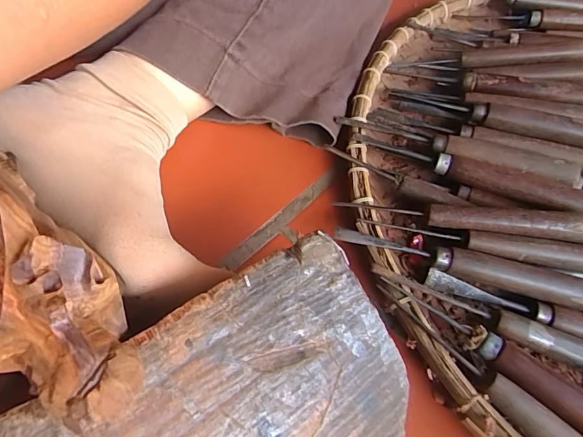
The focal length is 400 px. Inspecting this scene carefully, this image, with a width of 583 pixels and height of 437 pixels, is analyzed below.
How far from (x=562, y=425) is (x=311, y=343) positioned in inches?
5.75

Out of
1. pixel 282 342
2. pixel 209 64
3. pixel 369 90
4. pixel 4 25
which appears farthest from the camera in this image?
pixel 369 90

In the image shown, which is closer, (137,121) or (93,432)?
(93,432)

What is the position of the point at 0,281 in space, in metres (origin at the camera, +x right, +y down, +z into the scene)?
(-0.103, 0.022, 0.142)

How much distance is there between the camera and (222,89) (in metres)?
0.31

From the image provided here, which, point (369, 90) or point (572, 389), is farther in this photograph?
point (369, 90)

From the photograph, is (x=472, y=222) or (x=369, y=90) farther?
(x=369, y=90)

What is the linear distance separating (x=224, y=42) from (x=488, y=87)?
0.742 feet

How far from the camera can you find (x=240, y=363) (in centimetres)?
18.0

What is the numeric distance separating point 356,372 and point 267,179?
180 mm

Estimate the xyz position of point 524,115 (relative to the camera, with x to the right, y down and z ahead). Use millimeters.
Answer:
(187, -83, 320)

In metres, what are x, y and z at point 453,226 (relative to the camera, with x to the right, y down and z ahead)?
(0.111, 0.005, 0.274)

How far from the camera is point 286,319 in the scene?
0.627ft

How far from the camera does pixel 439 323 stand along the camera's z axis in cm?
25.9

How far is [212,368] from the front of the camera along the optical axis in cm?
17.6

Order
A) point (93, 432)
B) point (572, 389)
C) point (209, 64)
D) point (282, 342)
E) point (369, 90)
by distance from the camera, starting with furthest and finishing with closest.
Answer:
point (369, 90)
point (209, 64)
point (572, 389)
point (282, 342)
point (93, 432)

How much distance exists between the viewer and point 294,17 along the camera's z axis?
0.32 meters

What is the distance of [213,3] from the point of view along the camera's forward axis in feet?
0.98

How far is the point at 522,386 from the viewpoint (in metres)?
0.22

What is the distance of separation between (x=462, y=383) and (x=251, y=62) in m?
0.27

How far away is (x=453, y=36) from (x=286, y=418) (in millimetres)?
394

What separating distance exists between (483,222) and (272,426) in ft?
0.61

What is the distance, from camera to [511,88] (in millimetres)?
341
